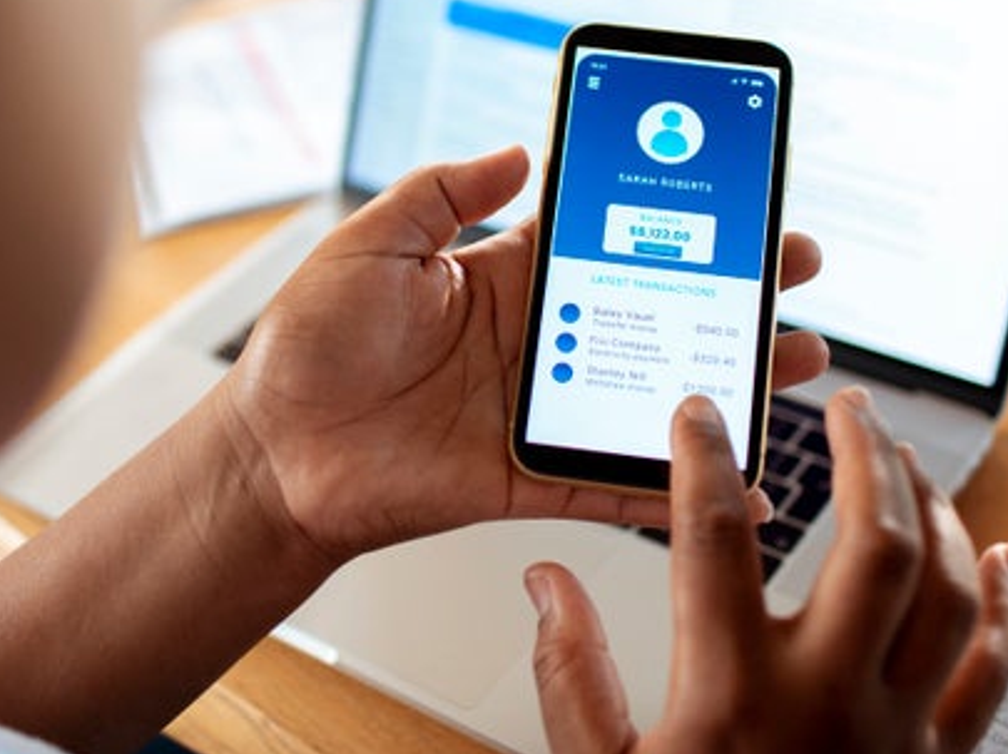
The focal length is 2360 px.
1. Estimate how far from the lens the paper document at (245, 110) is. Answer in a sentence.
It's 117.3 cm away.
2. Estimate how far from the lens the laptop keyboard at (782, 469) is. Answer in a sentence.
It's 90.1 cm away.
3. Estimate how far from the lens the smartphone is. Answer in a sentence.
It's 84.2 cm away.
